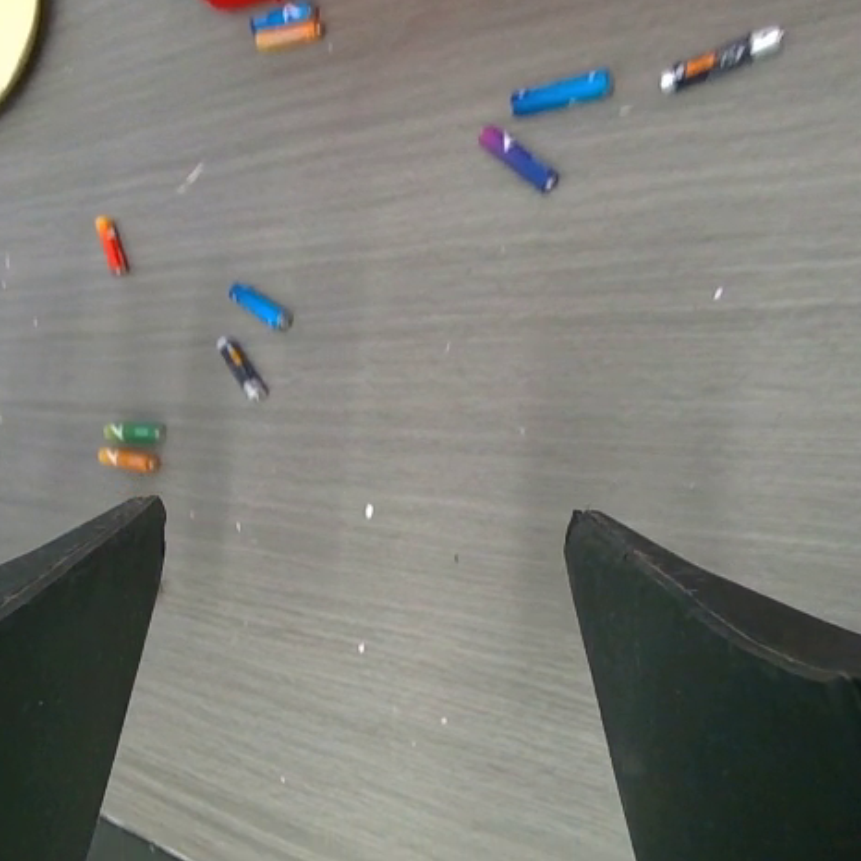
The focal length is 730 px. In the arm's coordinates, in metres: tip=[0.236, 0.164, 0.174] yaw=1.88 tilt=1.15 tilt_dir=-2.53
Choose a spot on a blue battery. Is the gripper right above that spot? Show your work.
Blue battery: pixel (588, 85)
Spot straight below the gripper: (593, 544)
Gap right in the image ~ 0.011 m
Gap up in the image ~ 0.189 m
Image right, in the arm's axes = (cos(yaw), sin(yaw)) = (cos(1.88), sin(1.88)) = (-0.304, 0.953)
Image up, in the arm's axes = (-sin(yaw), cos(yaw)) = (-0.953, -0.304)
Move = gap right * image right + gap up * image up = 0.011 * (-0.304, 0.953) + 0.189 * (-0.953, -0.304) = (-0.183, -0.047) m
Target = tip + move = (0.236, 0.164) + (-0.183, -0.047) = (0.053, 0.117) m
Length of the move = sqrt((-0.183)**2 + (-0.047)**2) = 0.189 m
Lined up (within 0.02 m)? 0.189 >= 0.02, so no
